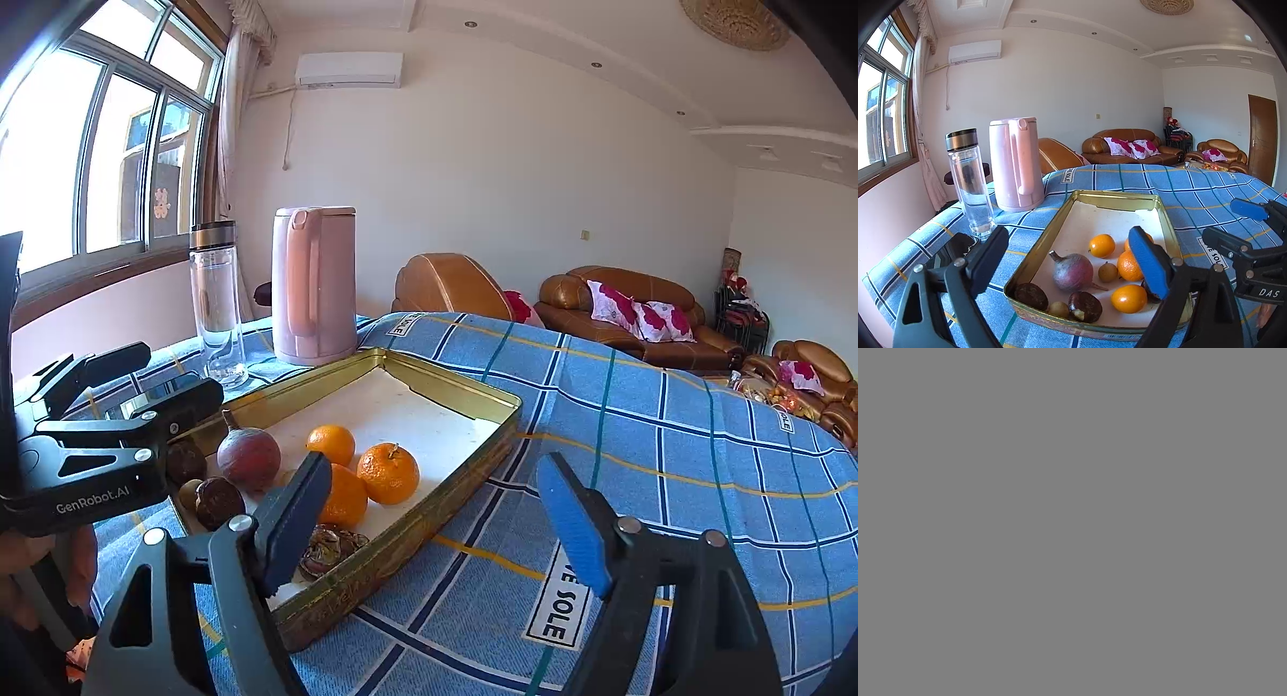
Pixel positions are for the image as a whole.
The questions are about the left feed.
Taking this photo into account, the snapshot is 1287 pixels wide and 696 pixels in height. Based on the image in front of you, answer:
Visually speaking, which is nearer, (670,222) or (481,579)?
(481,579)

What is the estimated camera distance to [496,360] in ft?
1.39

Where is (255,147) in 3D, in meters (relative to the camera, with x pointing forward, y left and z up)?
(1.822, 1.358, 1.698)

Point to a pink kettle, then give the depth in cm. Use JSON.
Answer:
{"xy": [315, 284], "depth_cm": 40.1}

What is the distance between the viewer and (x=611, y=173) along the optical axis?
2.33 metres

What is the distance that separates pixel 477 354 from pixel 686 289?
3.49 meters

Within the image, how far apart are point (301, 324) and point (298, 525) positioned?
1.117ft

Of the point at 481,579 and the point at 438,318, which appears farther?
the point at 438,318

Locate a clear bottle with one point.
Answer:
(217,306)

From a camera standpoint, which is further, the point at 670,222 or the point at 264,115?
the point at 670,222

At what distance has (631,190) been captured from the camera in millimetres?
2410

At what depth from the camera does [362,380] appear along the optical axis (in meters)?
0.39

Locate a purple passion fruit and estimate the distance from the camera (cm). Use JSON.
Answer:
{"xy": [248, 461], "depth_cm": 20.4}

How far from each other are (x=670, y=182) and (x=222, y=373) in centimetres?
399.0

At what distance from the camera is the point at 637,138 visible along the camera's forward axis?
2.18m

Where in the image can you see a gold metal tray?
(483, 440)

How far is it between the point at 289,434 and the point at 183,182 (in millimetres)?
2247

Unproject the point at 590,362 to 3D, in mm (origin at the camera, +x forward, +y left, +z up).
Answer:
(401, -207, 8)

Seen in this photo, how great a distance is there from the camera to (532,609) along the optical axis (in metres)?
0.15

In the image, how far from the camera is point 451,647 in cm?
13.1

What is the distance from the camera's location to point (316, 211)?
35.8 centimetres
